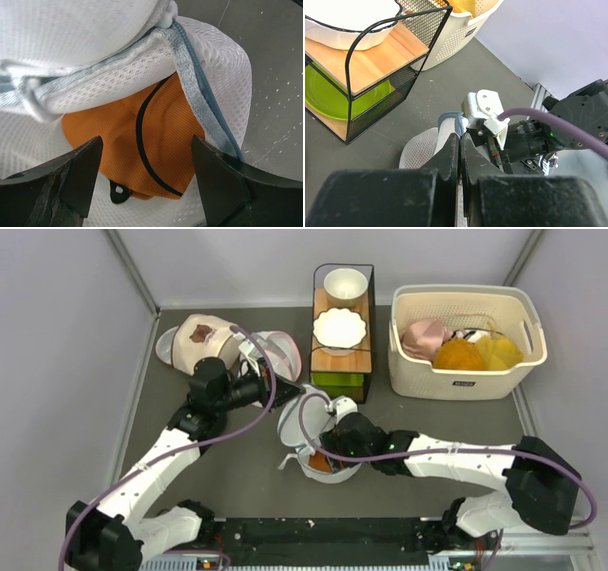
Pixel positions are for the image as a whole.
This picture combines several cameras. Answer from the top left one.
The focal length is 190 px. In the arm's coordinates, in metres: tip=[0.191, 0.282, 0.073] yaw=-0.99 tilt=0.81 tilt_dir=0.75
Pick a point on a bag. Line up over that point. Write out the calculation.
Bag: at (223, 94)
Spot straight below the gripper: (152, 133)
Offset right in the image ≈ 0.051 m
Offset up in the image ≈ 0.036 m
Image right, in the arm's axes = (cos(yaw), sin(yaw)) = (cos(-0.99), sin(-0.99)) = (0.549, -0.836)
Image up, in the arm's axes = (-sin(yaw), cos(yaw)) = (0.836, 0.549)
Move = offset right × image right + offset up × image up = 0.051 × (0.549, -0.836) + 0.036 × (0.836, 0.549) = (0.058, -0.023) m
New position = tip + move = (0.191, 0.282) + (0.058, -0.023) = (0.249, 0.259) m
Distance to move = √(0.058² + (-0.023)²) = 0.062 m
Lined up already (within 0.02 m)? 0.062 ≥ 0.02, so no
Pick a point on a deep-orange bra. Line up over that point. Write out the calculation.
Deep-orange bra: at (142, 151)
Spot straight below the gripper: (152, 133)
Offset right in the image ≈ -0.010 m
Offset up in the image ≈ -0.017 m
Image right, in the arm's axes = (cos(yaw), sin(yaw)) = (cos(-0.99), sin(-0.99)) = (0.549, -0.836)
Image up, in the arm's axes = (-sin(yaw), cos(yaw)) = (0.836, 0.549)
Move = offset right × image right + offset up × image up = -0.010 × (0.549, -0.836) + (-0.017) × (0.836, 0.549) = (-0.020, -0.001) m
New position = tip + move = (0.191, 0.282) + (-0.020, -0.001) = (0.171, 0.281) m
Distance to move = √((-0.020)² + (-0.001)²) = 0.02002 m
Lined up already (within 0.02 m)? 0.02002 ≥ 0.02, so no
